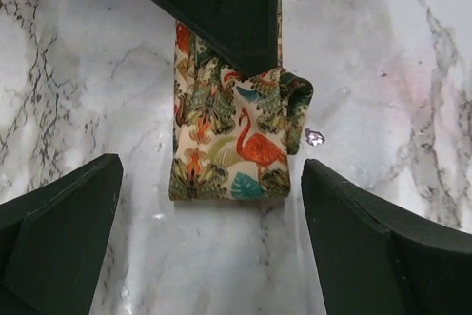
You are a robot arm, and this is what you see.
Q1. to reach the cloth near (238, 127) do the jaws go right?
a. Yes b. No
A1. a. Yes

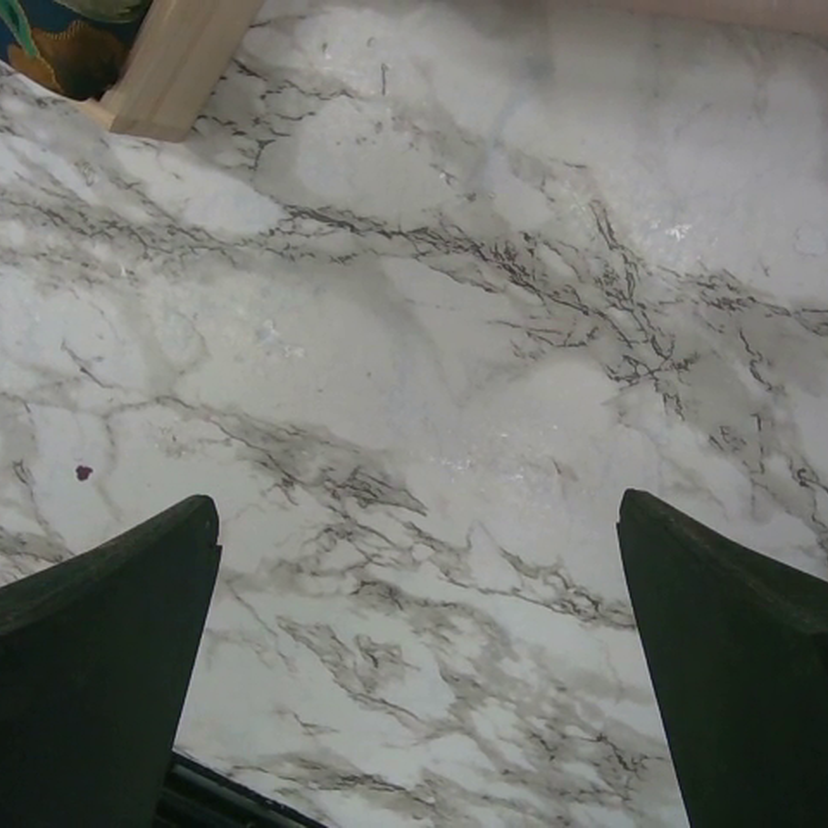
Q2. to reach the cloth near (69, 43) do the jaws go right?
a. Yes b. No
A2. b. No

